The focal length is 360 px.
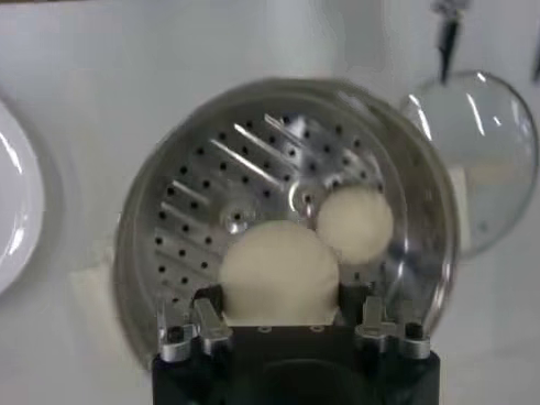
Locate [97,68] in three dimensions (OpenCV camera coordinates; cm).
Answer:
(-20.8, -16.0, 43.3)

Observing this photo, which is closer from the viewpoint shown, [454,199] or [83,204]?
[454,199]

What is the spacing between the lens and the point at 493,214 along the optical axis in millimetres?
587

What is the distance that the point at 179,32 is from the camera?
449 mm

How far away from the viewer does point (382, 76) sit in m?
0.52

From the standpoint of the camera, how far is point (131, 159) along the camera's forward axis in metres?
0.46

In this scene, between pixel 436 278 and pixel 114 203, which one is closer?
pixel 436 278

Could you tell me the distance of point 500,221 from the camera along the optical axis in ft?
1.94

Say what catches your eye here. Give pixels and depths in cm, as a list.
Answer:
- perforated tray [231,177]: 34.3 cm

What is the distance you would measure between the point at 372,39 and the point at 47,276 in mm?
538

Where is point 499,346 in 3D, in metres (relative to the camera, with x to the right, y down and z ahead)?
(0.416, 0.259, 0.649)

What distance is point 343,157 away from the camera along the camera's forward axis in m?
0.36

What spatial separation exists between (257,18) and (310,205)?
0.27 metres

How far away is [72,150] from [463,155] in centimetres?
55.8

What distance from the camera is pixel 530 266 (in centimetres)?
63.3

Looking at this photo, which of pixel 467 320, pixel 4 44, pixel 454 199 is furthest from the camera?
pixel 467 320

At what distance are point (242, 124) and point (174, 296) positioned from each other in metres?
0.18

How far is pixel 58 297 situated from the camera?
461 mm
